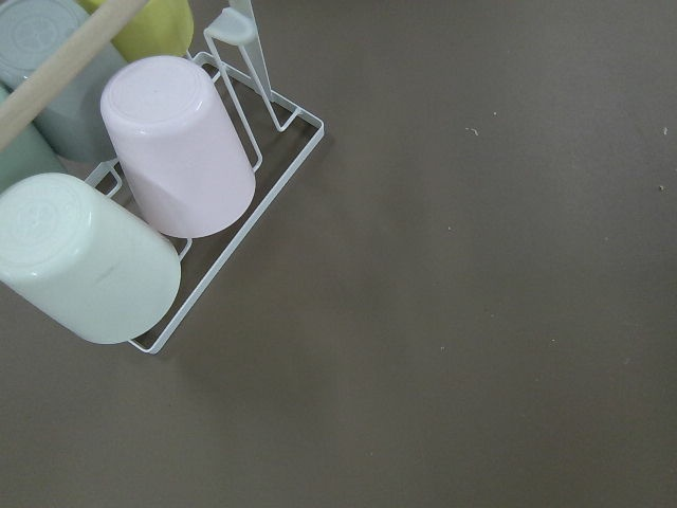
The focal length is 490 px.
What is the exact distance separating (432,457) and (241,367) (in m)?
0.148

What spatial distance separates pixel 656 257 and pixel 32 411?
48.1 centimetres

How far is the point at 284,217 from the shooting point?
39.3 cm

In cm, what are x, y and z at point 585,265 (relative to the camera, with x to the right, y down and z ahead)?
(19.2, 0.6, 38.4)

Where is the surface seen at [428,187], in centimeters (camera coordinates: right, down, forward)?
(7.3, -5.6, 40.1)

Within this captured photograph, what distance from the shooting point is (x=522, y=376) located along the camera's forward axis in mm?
358

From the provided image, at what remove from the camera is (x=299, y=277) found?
0.378 m

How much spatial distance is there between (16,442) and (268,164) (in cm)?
27.2

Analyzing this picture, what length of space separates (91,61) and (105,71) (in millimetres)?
10

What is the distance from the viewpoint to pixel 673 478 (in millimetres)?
339

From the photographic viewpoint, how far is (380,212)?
0.395 metres

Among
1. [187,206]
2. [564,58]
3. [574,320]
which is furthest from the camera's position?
[564,58]

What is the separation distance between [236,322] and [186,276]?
53 millimetres

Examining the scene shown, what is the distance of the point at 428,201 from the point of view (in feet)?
1.305

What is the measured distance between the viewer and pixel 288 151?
0.408 m

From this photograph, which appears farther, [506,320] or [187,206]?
[506,320]

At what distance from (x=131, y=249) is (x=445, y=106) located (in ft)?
0.959

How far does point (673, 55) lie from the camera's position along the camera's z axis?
17.41 inches

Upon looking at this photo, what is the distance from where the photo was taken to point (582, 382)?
0.358 metres

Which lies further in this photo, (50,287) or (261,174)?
(261,174)

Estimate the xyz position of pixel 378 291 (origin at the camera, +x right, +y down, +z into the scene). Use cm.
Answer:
(3.0, 2.7, 37.6)

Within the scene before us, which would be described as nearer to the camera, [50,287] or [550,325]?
[50,287]

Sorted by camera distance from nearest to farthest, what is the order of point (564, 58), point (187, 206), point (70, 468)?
1. point (187, 206)
2. point (70, 468)
3. point (564, 58)
